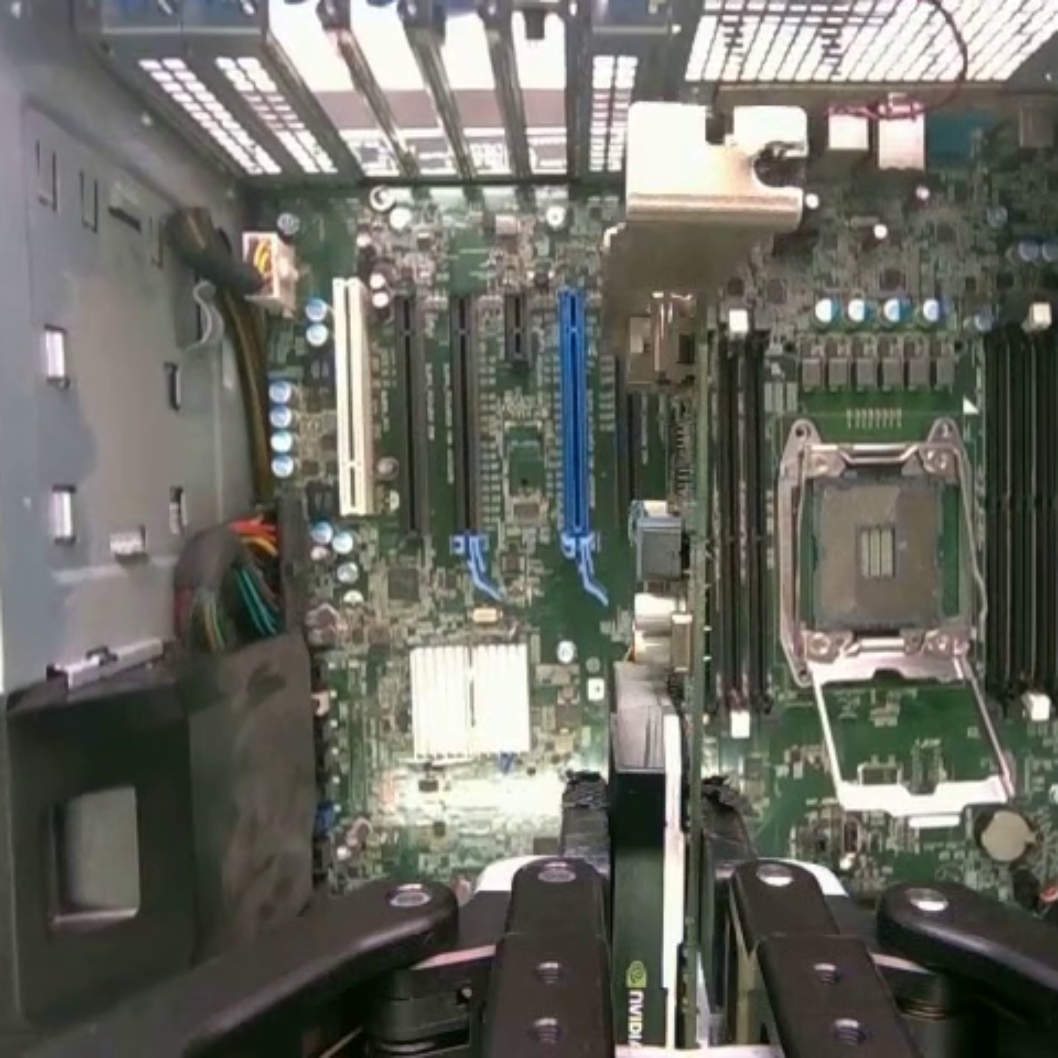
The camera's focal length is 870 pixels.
Operator: After spinning the image half a turn, is the motherboard at (898, 474) on the left-hand side?
Robot: yes
Operator: If the camera pans steadily, which direction, left or right, makes the square metal-framed CPU socket at (878, 549) drop out of view soonest?
Robot: left
